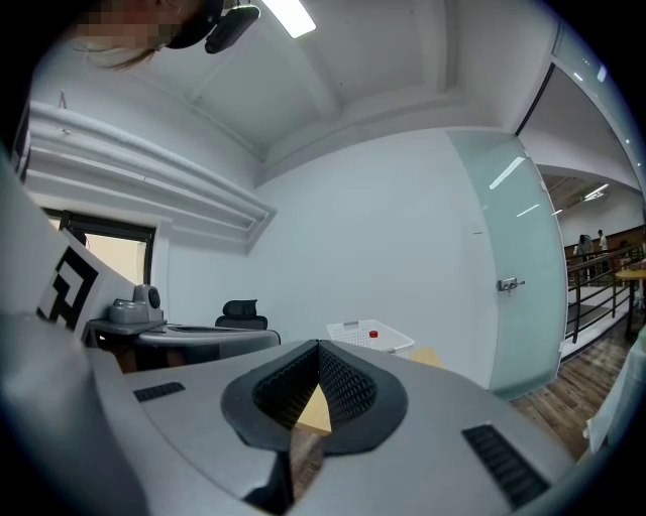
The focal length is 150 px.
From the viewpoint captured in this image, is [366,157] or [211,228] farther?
[211,228]

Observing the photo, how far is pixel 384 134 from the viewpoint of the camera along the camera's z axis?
4.378 feet

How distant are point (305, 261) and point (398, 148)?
4.550 feet

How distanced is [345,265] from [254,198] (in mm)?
1069

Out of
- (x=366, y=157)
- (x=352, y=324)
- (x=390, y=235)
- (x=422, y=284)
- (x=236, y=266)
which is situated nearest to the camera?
(x=352, y=324)

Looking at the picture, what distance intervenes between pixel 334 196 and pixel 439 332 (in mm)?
1442

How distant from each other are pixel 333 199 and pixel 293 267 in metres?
0.757

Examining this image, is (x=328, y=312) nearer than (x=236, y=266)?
Yes

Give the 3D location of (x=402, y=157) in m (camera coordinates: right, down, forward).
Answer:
(0.717, -0.951, 1.119)

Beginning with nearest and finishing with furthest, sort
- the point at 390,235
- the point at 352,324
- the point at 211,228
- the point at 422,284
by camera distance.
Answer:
1. the point at 352,324
2. the point at 422,284
3. the point at 390,235
4. the point at 211,228

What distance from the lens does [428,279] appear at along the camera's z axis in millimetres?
999

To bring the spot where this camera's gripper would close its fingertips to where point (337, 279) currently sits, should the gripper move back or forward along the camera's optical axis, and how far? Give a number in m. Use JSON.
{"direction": "forward", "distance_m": 1.176}

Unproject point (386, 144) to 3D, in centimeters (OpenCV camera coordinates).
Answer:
(61.0, -113.8, 118.1)

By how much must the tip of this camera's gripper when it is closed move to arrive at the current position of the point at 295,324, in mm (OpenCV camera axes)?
(-254, 535, 1305)

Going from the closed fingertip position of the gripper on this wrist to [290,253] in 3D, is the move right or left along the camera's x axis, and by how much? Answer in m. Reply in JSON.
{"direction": "left", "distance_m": 0.310}

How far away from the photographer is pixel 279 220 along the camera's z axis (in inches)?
62.59

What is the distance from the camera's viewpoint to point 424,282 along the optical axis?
1.010 metres

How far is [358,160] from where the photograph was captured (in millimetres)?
1280

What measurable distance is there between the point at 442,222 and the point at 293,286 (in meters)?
1.403

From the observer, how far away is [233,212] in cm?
150.5

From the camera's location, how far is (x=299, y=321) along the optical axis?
139.4 cm

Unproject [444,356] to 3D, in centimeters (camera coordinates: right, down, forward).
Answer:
(94.3, 71.7, 88.2)

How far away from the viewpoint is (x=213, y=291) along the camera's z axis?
1.317 metres

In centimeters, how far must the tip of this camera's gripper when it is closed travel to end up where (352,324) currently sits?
70.3

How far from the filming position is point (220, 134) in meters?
1.361

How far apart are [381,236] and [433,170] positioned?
0.755m
